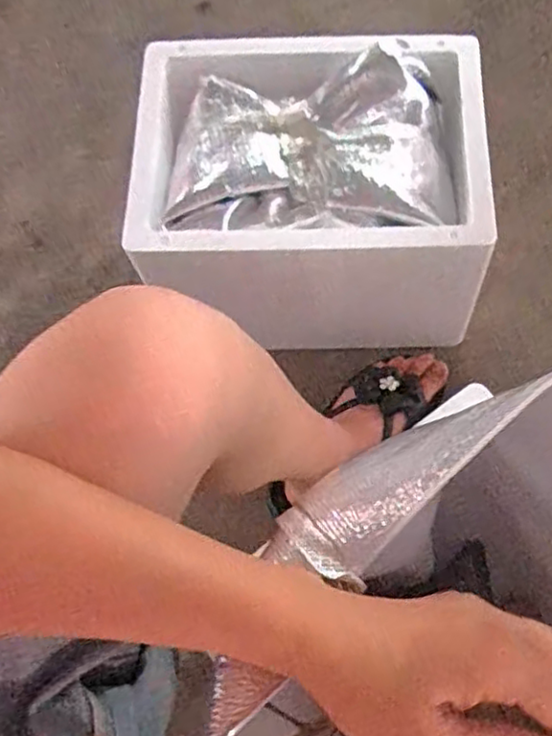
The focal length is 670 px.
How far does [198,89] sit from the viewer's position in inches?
29.63

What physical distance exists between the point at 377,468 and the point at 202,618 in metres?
0.130

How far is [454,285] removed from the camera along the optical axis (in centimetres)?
69.4

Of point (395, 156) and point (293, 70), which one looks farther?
point (293, 70)

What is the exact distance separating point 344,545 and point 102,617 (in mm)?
113

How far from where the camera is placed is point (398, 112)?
696mm

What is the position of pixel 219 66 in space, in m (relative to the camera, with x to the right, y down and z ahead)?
(-0.055, -0.317, 0.768)

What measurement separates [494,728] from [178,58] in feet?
2.383

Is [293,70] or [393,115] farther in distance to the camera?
[293,70]

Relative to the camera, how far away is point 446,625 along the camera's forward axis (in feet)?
0.863

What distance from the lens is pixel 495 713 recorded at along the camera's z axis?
248mm

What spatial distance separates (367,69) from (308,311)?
0.247 meters

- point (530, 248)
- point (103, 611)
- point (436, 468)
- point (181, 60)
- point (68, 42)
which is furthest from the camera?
point (68, 42)

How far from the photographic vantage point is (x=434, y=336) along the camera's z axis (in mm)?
794

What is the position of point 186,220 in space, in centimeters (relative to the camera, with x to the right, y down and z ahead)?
(-8.2, -13.7, 67.4)

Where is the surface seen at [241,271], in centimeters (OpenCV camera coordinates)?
(-3.0, -9.2, 68.3)

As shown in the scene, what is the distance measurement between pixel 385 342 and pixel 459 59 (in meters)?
0.307

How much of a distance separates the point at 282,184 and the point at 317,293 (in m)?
0.112

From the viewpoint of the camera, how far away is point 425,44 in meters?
0.720

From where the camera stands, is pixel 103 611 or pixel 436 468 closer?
pixel 103 611

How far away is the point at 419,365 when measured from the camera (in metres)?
0.760

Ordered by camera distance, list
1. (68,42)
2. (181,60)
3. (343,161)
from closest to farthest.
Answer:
(343,161) < (181,60) < (68,42)

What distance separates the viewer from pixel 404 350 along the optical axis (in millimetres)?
812
